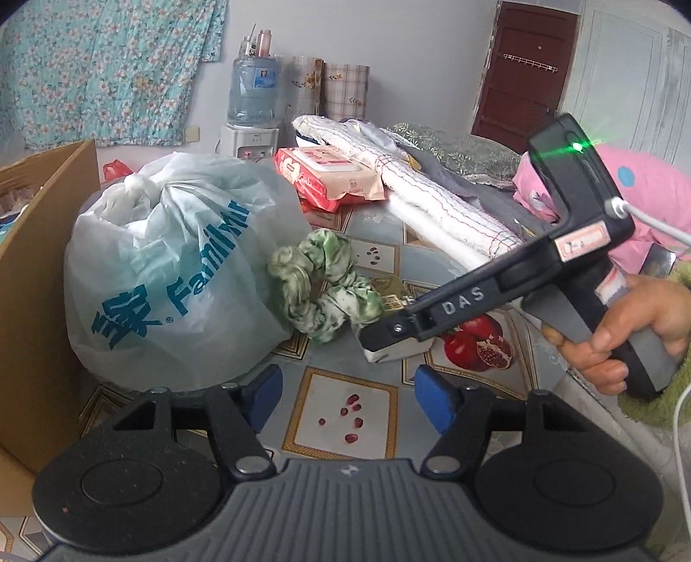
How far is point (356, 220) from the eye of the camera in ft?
1.47

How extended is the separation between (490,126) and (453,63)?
67.6cm

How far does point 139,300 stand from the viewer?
160mm

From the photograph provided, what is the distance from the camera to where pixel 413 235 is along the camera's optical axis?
0.44 m

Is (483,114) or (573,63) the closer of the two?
(573,63)

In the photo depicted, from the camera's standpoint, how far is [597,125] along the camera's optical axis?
1.65m

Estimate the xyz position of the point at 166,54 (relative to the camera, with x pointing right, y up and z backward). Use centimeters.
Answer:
(-95.6, 124.1, -111.4)

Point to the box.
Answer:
(39, 259)

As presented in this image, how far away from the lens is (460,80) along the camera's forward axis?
2.20 m

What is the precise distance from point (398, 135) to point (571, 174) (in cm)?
66.5

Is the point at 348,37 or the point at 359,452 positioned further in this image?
the point at 348,37

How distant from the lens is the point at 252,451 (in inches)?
2.52

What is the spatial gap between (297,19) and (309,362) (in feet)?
6.48

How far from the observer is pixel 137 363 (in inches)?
6.37

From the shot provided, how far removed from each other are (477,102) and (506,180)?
2.38 m

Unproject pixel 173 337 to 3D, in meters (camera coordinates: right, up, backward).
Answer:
(-0.104, -0.025, -0.169)

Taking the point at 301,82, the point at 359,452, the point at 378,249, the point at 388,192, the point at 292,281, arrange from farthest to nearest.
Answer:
the point at 301,82 > the point at 388,192 > the point at 378,249 > the point at 292,281 > the point at 359,452

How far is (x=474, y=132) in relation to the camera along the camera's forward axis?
8.519 ft
